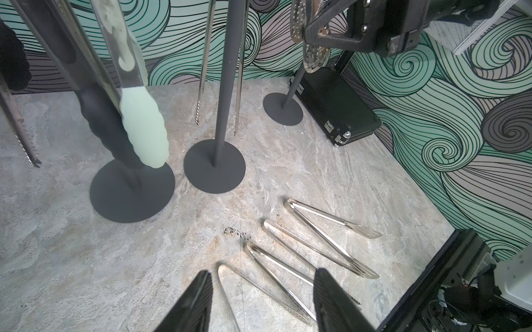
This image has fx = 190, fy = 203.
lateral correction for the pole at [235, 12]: left
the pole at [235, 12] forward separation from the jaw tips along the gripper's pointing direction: 18 centimetres
